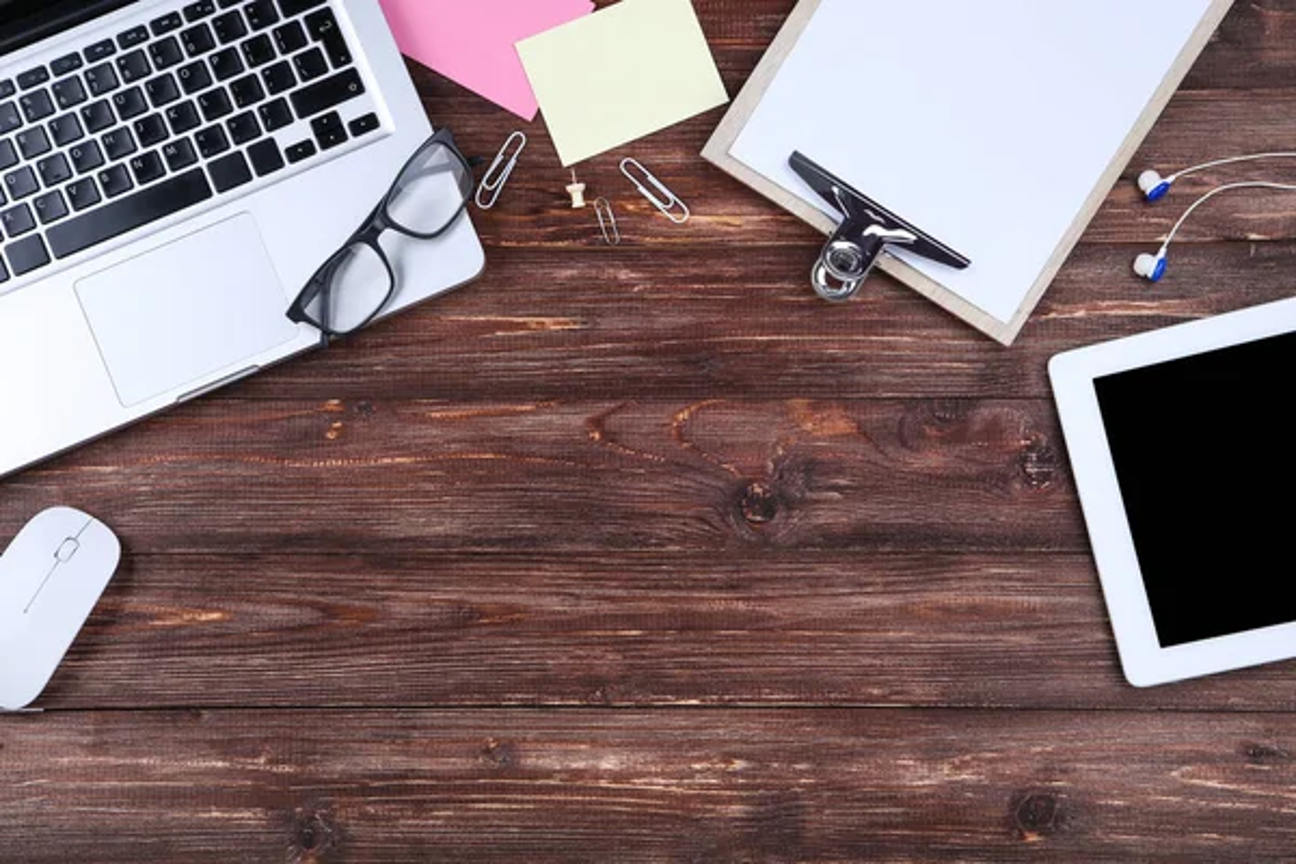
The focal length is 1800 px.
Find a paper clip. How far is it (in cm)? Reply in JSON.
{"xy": [502, 169], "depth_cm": 104.9}
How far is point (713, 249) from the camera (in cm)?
105.0
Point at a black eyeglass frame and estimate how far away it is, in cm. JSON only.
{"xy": [372, 243], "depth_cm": 100.3}
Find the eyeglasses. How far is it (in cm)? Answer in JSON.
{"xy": [363, 253], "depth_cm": 101.5}
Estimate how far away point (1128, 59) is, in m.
1.026
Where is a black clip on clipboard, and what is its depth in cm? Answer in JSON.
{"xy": [862, 236], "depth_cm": 101.6}
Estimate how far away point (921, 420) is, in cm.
104.7
